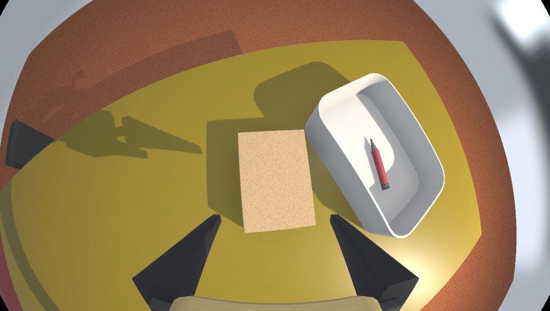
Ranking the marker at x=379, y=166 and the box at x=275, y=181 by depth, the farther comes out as the marker.
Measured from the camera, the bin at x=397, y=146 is 32cm away.
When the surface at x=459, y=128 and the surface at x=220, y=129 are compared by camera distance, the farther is the surface at x=459, y=128.
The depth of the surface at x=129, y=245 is 22cm.
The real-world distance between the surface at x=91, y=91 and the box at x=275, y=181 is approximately 213cm.
